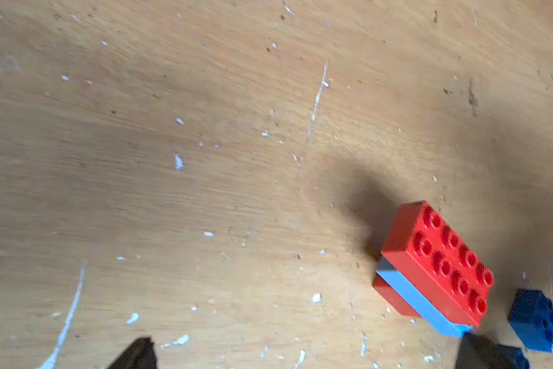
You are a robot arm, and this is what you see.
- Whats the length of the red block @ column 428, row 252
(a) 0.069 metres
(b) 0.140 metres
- a
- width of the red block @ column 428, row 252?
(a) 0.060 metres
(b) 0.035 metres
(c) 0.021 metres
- b
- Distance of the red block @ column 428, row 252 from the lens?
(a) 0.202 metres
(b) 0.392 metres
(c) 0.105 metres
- a
